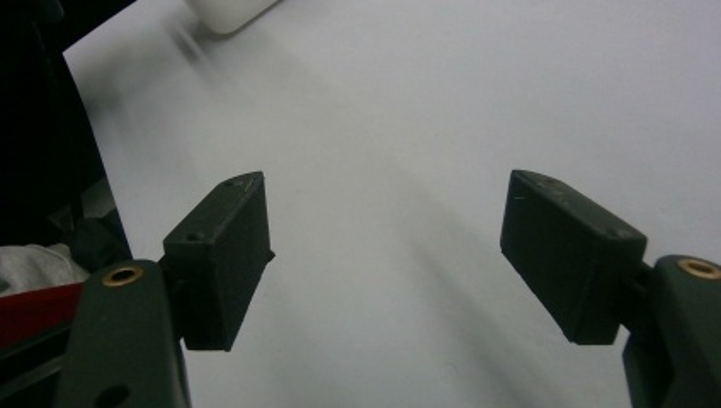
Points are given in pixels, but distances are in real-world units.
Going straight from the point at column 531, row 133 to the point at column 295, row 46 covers 203 mm.
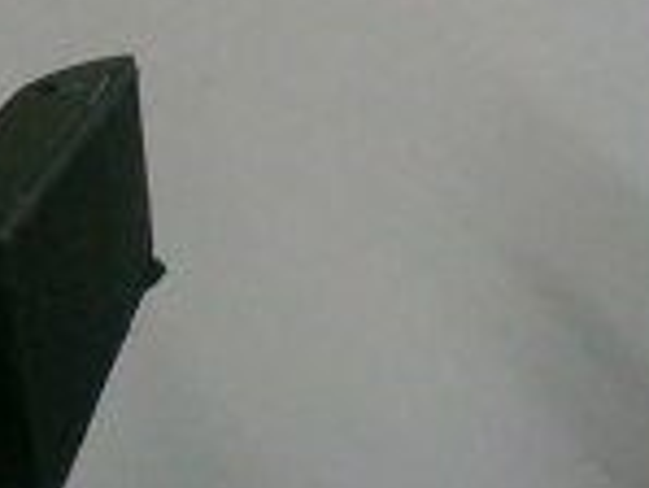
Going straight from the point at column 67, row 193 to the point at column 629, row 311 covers 102 mm.
